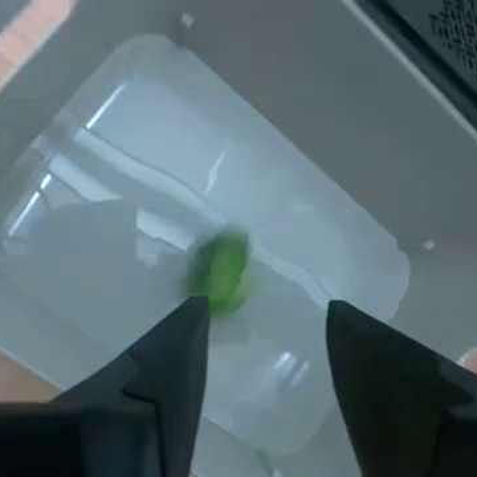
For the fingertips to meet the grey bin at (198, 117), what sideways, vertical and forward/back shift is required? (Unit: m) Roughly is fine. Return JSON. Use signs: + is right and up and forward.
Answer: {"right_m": -0.03, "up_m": 0.04, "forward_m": 0.10}
